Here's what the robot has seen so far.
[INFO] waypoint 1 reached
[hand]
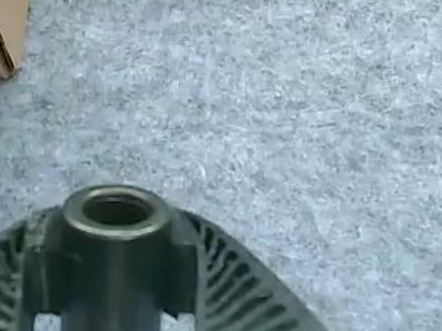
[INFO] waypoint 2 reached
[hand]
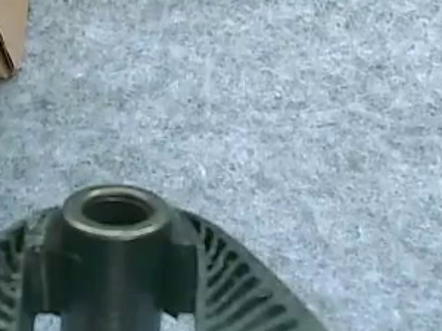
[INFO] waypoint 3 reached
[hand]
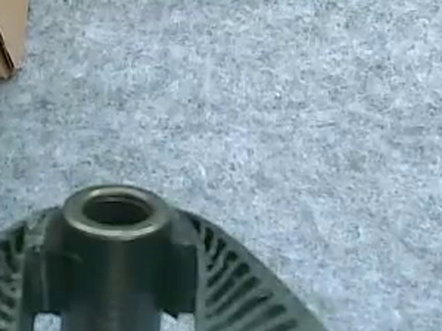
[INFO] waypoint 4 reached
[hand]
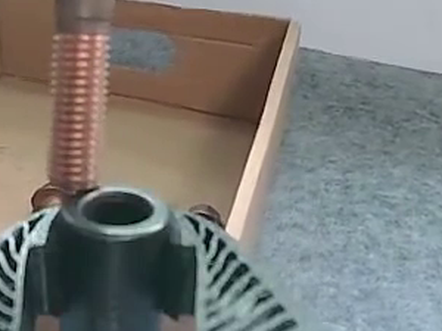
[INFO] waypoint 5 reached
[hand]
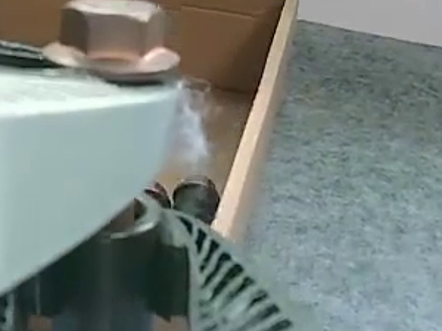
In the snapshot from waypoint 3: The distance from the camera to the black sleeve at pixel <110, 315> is 11.3 centimetres.
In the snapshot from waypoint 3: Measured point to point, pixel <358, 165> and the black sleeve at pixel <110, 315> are 10.3 centimetres apart.
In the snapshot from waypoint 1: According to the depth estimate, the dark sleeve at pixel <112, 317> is 11.3 centimetres from the camera.
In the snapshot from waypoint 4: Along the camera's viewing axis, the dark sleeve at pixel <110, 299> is 11.1 centimetres out.
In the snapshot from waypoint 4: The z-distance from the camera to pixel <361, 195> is 34.6 centimetres.
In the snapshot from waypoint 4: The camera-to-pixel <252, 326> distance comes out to 9.7 centimetres.
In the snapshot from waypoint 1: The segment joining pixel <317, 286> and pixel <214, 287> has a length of 8.0 centimetres.
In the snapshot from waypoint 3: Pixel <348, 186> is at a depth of 19.2 centimetres.
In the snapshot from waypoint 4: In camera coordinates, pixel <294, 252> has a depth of 31.0 centimetres.
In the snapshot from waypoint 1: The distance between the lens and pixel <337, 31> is 21.5 centimetres.
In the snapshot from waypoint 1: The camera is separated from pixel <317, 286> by 18.0 centimetres.
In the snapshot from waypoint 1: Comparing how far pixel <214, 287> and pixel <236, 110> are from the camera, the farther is pixel <236, 110>.
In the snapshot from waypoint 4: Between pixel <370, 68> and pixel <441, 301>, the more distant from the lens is pixel <370, 68>.
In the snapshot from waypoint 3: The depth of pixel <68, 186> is 19.1 centimetres.
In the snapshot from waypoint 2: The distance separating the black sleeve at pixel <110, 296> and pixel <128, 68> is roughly 11.0 centimetres.
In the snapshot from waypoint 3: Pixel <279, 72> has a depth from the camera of 20.8 centimetres.
